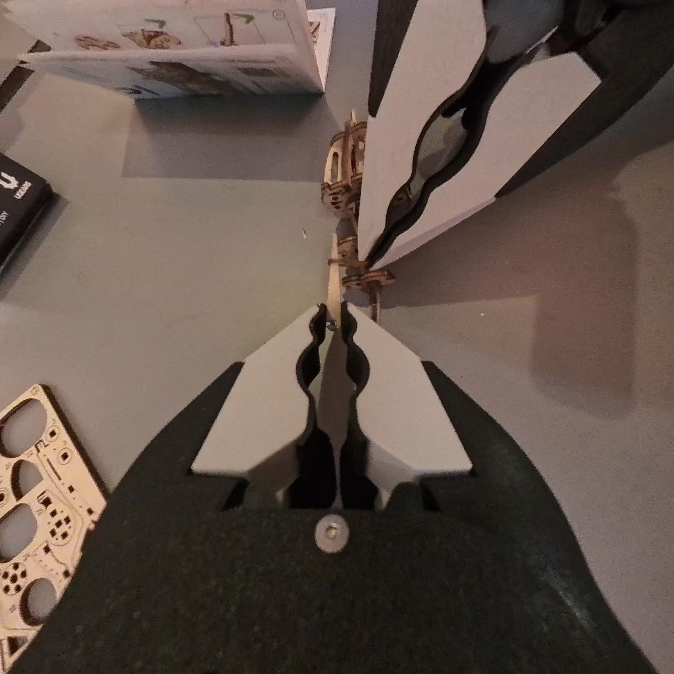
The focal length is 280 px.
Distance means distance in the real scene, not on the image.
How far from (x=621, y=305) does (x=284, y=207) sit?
214 millimetres

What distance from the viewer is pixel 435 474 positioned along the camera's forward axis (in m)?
0.063

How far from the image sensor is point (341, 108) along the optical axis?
215 millimetres

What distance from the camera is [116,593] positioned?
0.142 ft

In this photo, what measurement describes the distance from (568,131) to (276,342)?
127 mm

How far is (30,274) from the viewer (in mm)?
206

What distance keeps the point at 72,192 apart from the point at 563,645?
33.9cm

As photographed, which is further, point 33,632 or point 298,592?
point 33,632

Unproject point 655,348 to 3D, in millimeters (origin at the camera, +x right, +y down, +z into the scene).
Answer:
(171, 6, 152)

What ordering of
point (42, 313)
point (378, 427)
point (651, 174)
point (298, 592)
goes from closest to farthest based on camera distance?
point (298, 592)
point (378, 427)
point (651, 174)
point (42, 313)

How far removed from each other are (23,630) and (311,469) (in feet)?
0.549

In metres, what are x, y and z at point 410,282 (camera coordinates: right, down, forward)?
(0.046, -0.034, 0.176)

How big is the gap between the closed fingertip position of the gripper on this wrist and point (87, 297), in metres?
0.180

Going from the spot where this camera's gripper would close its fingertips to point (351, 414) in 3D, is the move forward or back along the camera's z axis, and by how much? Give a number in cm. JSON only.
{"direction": "back", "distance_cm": 7.3}

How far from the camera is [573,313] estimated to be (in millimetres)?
161

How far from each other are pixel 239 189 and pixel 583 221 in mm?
228

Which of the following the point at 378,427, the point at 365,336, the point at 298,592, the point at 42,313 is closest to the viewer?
the point at 298,592

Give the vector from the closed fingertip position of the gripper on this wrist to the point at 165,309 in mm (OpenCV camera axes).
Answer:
(-115, -4, 36)

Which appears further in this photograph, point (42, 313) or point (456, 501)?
point (42, 313)

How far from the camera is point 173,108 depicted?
0.765 ft

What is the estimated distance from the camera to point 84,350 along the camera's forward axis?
0.187 meters

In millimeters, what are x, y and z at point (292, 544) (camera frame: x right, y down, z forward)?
(-8, 35, 48)

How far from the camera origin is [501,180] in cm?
11.1

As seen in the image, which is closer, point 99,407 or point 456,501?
point 456,501

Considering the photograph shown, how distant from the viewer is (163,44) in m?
0.173

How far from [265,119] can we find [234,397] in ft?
0.768

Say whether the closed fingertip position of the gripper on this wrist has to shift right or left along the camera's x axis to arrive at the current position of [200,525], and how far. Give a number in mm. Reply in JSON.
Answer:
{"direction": "left", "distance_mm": 25}
